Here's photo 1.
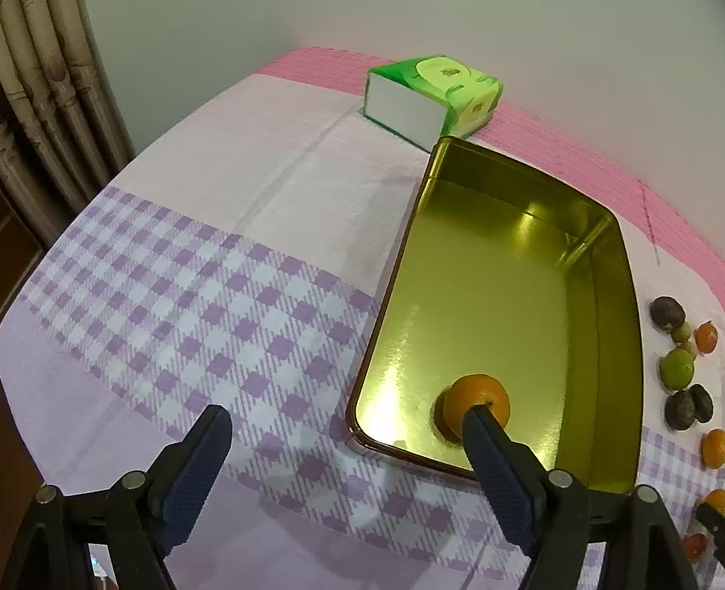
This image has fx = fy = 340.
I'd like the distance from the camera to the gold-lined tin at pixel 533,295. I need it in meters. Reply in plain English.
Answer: I'd say 0.239 m.
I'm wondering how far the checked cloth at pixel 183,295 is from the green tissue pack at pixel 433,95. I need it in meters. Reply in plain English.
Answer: My estimate is 0.263 m.
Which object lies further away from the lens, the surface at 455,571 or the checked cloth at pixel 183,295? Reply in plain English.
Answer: It's the checked cloth at pixel 183,295.
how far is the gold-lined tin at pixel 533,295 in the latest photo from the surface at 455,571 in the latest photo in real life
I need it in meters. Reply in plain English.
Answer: About 0.198 m apart.
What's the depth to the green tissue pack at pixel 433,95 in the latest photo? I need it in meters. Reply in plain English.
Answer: It's roughly 0.266 m from the lens.
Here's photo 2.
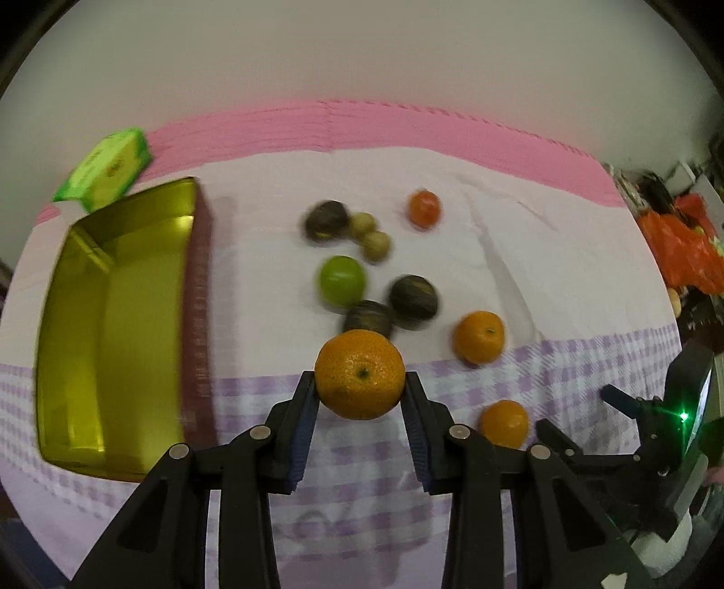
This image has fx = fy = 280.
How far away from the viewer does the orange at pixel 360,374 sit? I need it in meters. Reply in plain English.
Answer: It's about 0.108 m away.
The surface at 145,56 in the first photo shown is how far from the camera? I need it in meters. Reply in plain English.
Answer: The surface at 145,56 in the first photo shown sits about 0.543 m away.
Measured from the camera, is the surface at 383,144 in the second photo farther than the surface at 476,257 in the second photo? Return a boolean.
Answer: True
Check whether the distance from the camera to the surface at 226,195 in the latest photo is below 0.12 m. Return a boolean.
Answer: False
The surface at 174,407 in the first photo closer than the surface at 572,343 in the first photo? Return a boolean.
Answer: True
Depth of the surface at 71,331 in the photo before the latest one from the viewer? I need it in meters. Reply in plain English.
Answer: Roughly 0.183 m from the viewpoint.
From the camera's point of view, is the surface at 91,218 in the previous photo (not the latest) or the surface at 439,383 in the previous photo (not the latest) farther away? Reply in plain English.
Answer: The surface at 91,218 in the previous photo (not the latest).
